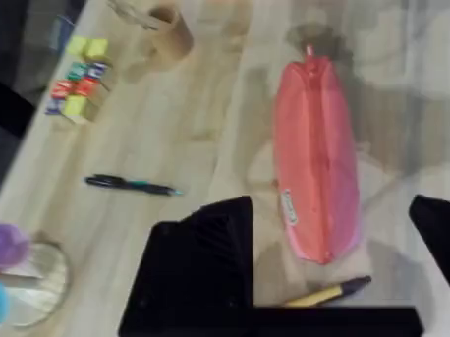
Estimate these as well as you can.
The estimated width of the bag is 87 millimetres.
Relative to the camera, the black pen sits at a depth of 475 millimetres.
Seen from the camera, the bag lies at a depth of 348 millimetres.
